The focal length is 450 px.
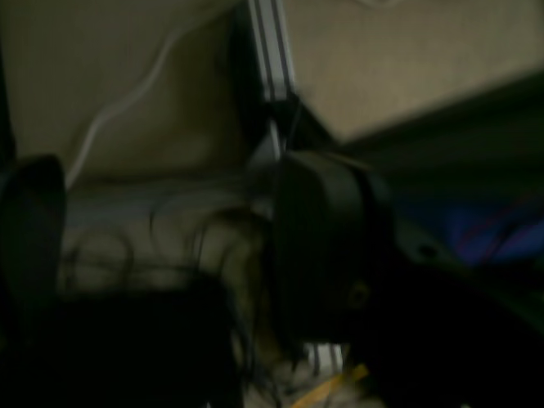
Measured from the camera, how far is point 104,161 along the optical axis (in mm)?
646

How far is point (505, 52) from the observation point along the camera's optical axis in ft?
2.372

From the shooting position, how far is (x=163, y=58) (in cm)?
64.8

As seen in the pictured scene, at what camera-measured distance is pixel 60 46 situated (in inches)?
24.74

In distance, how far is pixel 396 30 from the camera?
70.4 centimetres

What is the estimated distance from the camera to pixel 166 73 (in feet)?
2.130

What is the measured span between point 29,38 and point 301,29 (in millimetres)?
411

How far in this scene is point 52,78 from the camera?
0.629m

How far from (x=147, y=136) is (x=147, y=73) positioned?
9.4 cm

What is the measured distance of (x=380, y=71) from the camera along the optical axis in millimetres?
703

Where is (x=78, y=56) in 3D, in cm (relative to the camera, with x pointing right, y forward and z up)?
(-29.3, 63.3, 22.6)

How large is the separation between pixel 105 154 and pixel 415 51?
0.483 m

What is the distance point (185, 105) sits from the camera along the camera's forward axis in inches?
25.76

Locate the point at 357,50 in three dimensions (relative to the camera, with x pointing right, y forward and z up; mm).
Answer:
(120, 700, 228)

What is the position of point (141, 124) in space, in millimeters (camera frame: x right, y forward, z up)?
(-198, 649, 120)
